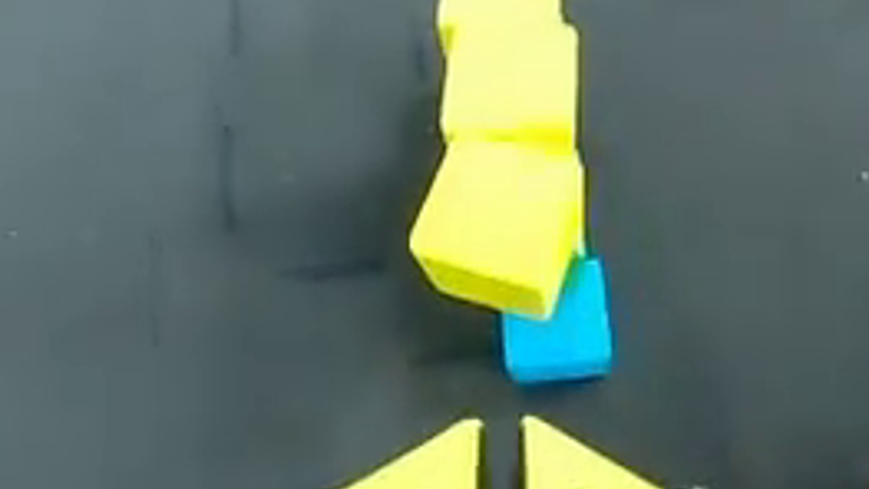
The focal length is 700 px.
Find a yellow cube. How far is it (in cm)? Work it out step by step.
Pixel: (500, 223)
Opposite edges: (424, 205), (575, 240)
Size in pixels = √((575 − 424)² + (240 − 205)²) = 155 px
Actual size ≈ 3.3 cm
Depth = focal length × actual size ÷ size in pixels = 700 × 3.3 ÷ 155 = 14.9 cm
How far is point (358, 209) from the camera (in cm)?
25.1
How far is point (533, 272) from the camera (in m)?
0.142
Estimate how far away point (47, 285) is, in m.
0.247
